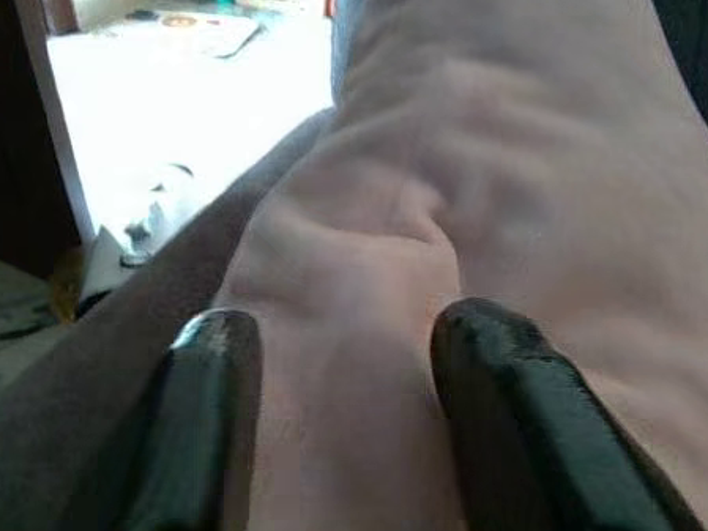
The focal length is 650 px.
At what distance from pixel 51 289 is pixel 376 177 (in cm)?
87.0

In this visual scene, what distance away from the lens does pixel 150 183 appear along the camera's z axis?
984 millimetres

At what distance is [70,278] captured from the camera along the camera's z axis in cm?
88.0

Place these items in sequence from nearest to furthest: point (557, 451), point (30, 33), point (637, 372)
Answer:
point (557, 451), point (637, 372), point (30, 33)

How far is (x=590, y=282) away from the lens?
0.445ft

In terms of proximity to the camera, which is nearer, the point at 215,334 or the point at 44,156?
the point at 215,334

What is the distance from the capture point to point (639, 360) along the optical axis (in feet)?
0.409

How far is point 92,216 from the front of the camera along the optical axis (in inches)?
36.91

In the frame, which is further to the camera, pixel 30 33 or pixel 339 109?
pixel 30 33

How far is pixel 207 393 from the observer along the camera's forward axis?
0.228 feet

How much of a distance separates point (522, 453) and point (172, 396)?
0.125 feet

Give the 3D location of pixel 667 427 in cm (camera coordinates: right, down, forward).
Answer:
(5.6, 2.9, 11.6)

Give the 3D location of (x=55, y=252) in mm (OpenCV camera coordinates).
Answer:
(-479, -21, 977)

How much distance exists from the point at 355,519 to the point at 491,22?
0.157 meters

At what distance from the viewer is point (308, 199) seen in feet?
0.521

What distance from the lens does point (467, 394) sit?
0.085 meters

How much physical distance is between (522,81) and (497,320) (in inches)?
4.50

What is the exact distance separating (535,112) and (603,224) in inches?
1.83

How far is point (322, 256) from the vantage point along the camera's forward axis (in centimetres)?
13.1

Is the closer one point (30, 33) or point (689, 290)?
point (689, 290)

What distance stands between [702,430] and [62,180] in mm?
927

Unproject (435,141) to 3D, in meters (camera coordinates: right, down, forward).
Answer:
(0.021, -0.032, 0.166)

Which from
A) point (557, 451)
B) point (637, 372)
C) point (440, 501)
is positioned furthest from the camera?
point (637, 372)
